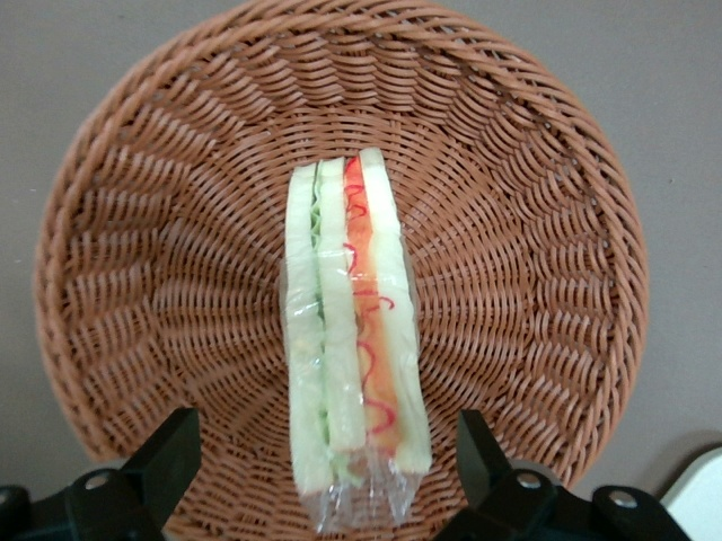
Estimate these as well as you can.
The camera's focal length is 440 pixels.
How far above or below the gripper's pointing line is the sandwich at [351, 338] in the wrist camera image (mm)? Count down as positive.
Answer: -30
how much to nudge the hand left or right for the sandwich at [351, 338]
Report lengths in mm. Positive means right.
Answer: 8
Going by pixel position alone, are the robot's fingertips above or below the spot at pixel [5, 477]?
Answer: above
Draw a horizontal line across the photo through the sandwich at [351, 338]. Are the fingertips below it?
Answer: yes
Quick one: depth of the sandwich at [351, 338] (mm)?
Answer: 159
